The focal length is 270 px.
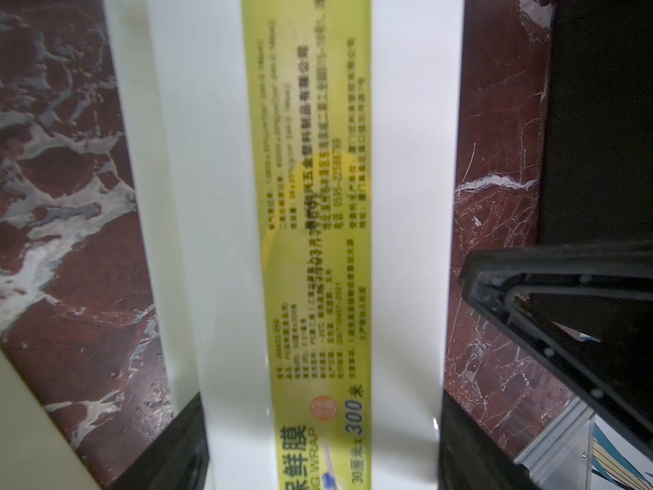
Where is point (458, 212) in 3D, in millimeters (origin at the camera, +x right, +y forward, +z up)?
(123, 260, 28)

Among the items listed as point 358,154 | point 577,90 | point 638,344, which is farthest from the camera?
point 577,90

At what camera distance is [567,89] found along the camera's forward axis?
0.278 metres

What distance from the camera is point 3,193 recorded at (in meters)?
0.119

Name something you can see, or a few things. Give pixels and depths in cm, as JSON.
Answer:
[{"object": "yellow label", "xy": [312, 213], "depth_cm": 7.0}]

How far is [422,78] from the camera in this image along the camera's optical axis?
0.212 feet

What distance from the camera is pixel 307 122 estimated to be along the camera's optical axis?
65mm

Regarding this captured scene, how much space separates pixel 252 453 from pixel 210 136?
0.086m

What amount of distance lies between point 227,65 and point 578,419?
2.279 ft

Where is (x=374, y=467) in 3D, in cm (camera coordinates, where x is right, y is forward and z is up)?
(1.5, 8.5, -6.4)

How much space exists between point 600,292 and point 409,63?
3.48 inches

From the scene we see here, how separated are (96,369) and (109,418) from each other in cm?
3.0

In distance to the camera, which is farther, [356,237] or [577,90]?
[577,90]

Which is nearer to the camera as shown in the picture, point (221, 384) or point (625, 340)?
point (221, 384)

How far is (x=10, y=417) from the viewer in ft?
0.430

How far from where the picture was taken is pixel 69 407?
14.3 cm

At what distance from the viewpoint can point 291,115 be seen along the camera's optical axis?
65 millimetres

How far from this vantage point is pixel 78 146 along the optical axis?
0.128 metres
